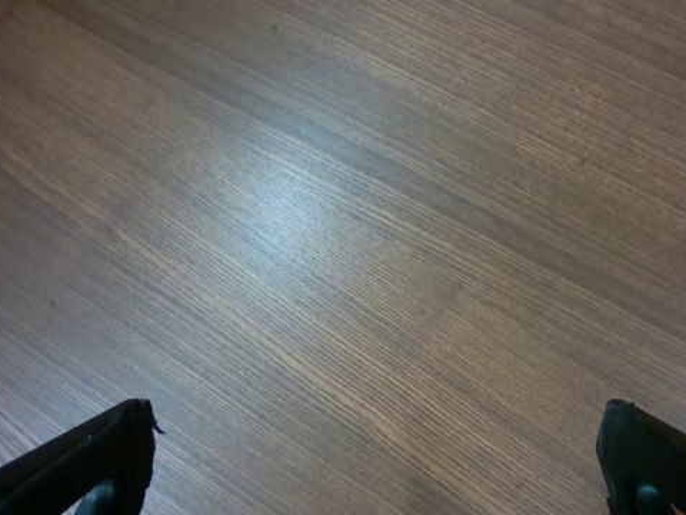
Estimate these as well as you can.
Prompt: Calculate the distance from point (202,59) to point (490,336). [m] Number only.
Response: 0.260

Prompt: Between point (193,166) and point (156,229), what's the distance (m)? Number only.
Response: 0.047

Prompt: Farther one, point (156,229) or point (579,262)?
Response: point (156,229)

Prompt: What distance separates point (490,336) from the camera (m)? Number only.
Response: 0.262

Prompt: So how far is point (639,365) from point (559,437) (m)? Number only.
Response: 0.061

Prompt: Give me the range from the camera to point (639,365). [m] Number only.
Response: 0.246

